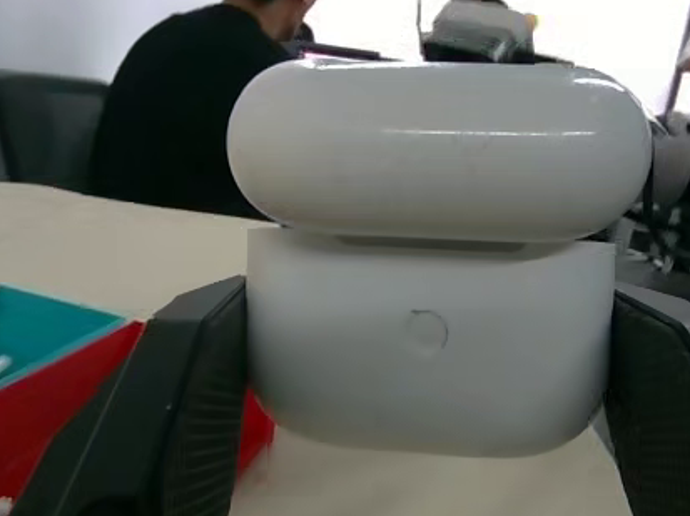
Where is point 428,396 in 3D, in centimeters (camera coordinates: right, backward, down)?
(1.1, -8.5, 1.8)

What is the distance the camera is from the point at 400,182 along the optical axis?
80 millimetres

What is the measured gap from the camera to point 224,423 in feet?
0.269

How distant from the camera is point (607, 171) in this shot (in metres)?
0.077

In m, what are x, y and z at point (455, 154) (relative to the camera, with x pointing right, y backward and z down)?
(0.013, -0.078, -0.013)

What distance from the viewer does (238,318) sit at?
9.1 centimetres

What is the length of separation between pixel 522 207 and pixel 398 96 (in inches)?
0.81

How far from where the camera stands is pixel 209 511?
0.075 m

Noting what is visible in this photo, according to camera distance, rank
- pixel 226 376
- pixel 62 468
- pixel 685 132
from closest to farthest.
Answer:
1. pixel 62 468
2. pixel 226 376
3. pixel 685 132

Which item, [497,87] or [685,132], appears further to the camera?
[685,132]

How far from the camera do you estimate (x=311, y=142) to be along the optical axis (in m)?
0.081

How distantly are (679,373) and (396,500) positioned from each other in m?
0.210

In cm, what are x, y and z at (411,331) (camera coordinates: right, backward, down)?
(0.9, -8.5, 1.0)

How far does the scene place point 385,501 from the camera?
26.1 centimetres

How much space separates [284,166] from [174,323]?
0.078ft

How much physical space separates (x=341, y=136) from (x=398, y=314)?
0.079ft

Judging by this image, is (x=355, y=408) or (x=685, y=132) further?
(x=685, y=132)

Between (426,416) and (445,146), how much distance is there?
0.035m

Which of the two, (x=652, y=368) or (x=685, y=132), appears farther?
(x=685, y=132)

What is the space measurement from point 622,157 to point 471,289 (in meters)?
0.025

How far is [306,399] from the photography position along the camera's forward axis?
0.292 feet

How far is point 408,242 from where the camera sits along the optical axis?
87mm

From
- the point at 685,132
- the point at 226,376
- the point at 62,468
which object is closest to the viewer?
the point at 62,468
